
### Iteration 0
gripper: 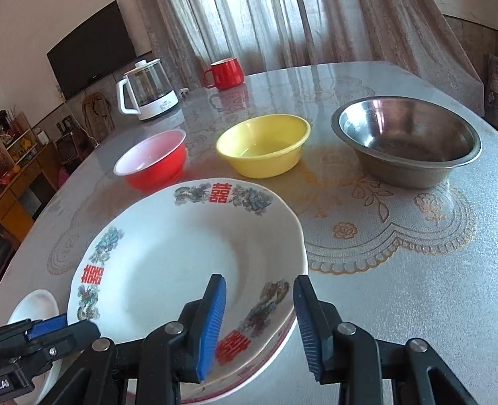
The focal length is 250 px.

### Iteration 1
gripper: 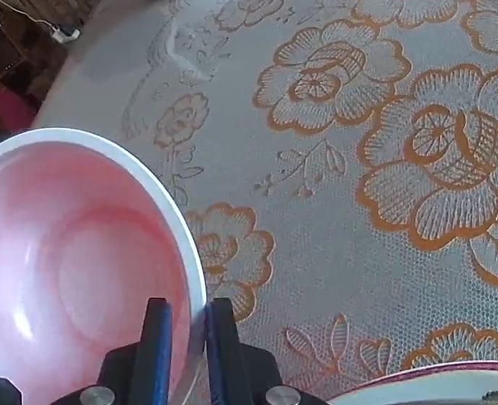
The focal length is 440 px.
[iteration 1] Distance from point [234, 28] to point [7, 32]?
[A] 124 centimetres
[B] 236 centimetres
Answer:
[B]
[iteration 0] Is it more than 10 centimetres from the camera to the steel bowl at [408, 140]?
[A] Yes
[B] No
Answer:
[A]
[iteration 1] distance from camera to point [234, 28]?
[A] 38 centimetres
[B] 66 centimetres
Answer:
[A]
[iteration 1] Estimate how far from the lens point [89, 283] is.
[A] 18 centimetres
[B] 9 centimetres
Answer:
[A]
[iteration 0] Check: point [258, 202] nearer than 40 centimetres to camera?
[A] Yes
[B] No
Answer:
[A]
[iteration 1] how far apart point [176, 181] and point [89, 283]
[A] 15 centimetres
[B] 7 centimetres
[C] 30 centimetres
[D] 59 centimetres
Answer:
[A]
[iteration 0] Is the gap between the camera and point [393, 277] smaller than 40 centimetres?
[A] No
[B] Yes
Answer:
[B]
